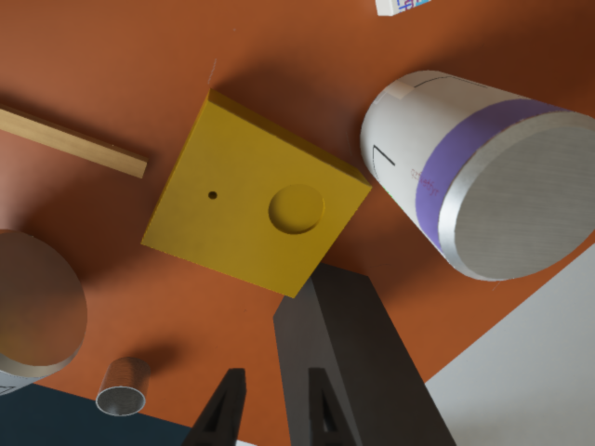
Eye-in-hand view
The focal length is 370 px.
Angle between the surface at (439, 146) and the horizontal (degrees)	90°
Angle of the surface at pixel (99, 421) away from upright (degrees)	0°
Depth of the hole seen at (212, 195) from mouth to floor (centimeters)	0.5 cm
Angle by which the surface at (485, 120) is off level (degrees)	90°
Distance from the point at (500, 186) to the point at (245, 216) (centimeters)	13.0 cm
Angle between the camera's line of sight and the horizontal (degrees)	59°
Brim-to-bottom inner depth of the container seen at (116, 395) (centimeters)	2.4 cm
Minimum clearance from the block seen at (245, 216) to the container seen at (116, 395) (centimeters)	12.3 cm
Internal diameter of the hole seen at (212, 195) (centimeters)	0.5 cm
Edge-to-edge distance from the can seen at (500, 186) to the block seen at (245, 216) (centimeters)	0.5 cm
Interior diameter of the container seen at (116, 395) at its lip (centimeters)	3.2 cm
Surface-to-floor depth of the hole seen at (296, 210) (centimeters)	0.3 cm
